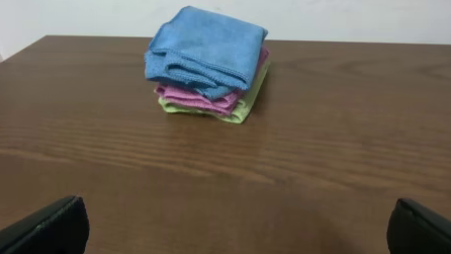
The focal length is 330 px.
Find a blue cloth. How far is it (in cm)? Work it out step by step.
Position in the image: (202, 55)
Endpoints: (154, 37), (255, 69)
Span in pixels = √((255 - 154)² + (69 - 37)²) = 106 px
True span ≈ 12.8 cm
Distance = focal length × true span / span in pixels = 330 × 12.8 / 106 = 39.8 cm
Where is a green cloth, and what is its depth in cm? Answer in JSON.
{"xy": [245, 103], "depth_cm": 40.6}
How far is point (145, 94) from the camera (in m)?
0.477
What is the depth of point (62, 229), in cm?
8.3
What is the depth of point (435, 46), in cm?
56.5
